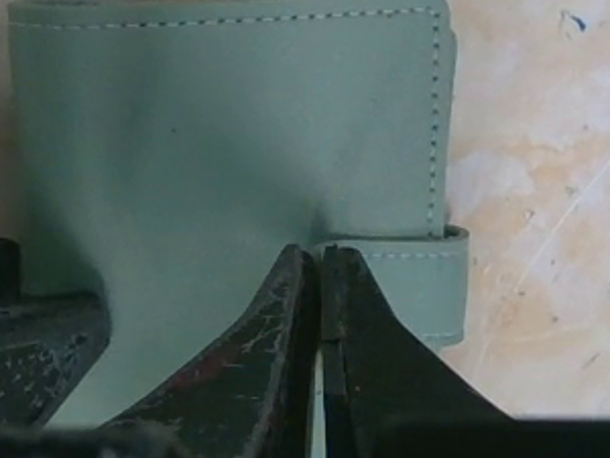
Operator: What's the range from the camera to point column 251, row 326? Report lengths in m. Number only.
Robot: 0.107
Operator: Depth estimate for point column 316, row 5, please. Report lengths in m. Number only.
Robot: 0.145
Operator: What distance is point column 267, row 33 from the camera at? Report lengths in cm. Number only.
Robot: 14.5
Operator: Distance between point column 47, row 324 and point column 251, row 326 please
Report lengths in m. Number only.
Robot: 0.046
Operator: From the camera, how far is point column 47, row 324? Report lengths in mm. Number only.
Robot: 140
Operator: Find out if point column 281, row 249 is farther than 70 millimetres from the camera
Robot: Yep.
